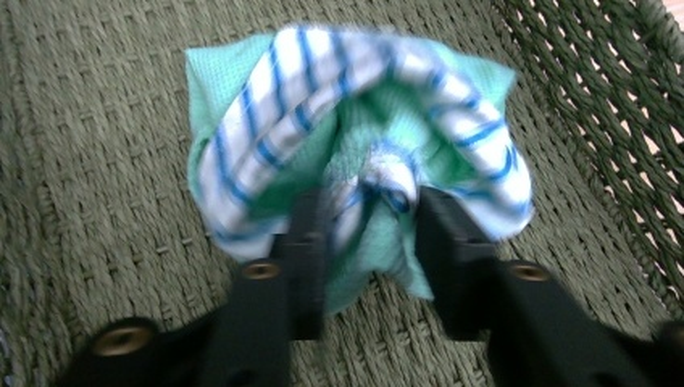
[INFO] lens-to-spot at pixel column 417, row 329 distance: 6.2 inches
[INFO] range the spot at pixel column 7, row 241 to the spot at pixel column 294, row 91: 5.3 inches
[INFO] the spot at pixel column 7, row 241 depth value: 5.4 inches
